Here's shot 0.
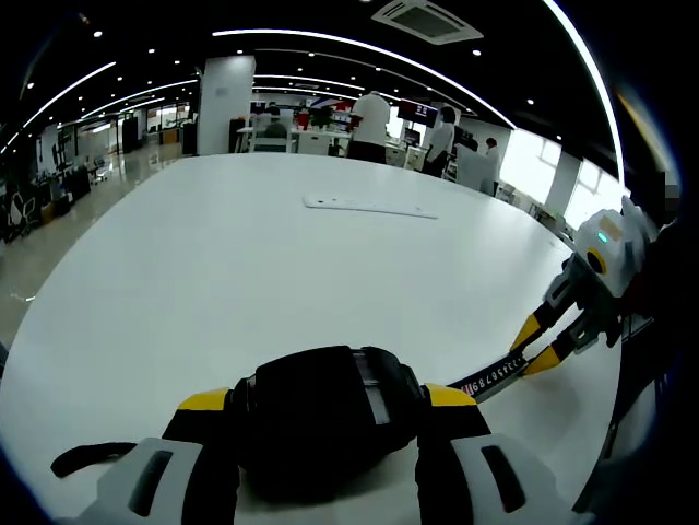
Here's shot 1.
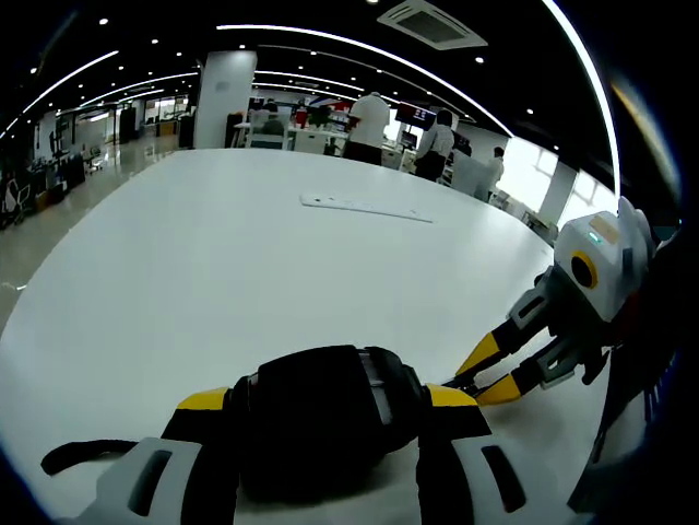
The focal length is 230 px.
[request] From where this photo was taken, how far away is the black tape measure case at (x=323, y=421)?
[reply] 0.061 metres
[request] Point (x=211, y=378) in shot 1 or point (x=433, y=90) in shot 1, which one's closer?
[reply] point (x=211, y=378) in shot 1
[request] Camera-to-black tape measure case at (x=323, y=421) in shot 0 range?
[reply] 0.063 metres
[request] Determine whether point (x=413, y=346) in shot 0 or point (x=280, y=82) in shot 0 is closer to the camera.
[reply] point (x=413, y=346) in shot 0
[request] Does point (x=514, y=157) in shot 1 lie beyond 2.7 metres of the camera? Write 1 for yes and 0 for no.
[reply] 1
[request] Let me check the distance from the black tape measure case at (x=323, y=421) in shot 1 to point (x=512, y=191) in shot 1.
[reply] 6.206 metres
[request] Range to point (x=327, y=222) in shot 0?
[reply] 0.342 metres
